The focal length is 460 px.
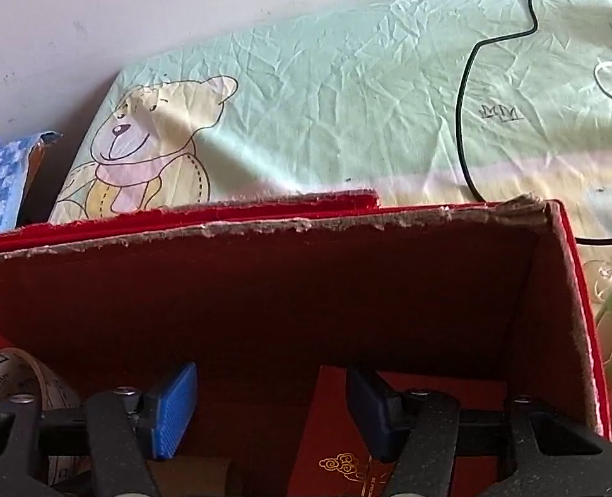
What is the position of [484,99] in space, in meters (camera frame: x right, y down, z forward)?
(0.139, -0.115, 0.333)

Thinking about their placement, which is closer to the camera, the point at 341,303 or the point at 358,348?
the point at 341,303

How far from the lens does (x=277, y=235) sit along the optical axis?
134mm

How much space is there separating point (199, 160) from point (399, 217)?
26.5 cm

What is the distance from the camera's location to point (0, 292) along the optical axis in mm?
189

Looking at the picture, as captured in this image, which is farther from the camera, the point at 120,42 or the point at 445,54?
the point at 120,42

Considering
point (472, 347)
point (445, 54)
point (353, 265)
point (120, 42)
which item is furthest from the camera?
point (120, 42)

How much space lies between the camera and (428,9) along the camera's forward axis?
0.43 metres

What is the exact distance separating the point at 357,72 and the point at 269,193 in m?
0.15

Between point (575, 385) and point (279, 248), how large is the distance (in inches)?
3.53

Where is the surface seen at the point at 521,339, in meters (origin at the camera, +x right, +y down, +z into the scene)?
(0.071, 0.030, 0.142)

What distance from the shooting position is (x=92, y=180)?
38.3 centimetres

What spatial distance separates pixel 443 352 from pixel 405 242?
5.9cm

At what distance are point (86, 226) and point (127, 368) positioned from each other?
101mm

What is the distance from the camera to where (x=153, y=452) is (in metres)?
0.09

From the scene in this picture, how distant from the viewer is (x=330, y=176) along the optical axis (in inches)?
12.58

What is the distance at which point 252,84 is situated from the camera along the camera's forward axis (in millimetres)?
412

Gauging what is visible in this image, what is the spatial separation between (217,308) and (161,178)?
21.8 cm

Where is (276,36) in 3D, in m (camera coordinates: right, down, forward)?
(-0.029, -0.221, 0.457)

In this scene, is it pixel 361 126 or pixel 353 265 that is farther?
pixel 361 126

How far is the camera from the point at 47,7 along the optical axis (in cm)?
44.0

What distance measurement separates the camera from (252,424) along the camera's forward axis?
8.88 inches

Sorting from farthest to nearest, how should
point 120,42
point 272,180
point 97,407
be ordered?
point 120,42 > point 272,180 > point 97,407
